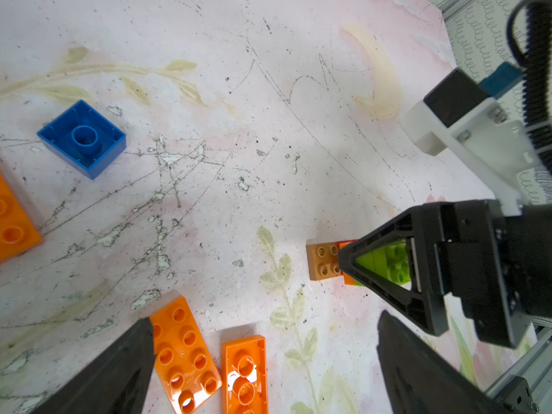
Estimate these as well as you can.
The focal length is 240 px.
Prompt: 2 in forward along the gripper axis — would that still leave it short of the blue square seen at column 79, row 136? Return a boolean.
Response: True

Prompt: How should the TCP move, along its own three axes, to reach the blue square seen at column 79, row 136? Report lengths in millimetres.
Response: You'd move 118 mm left, 54 mm up and 86 mm forward.

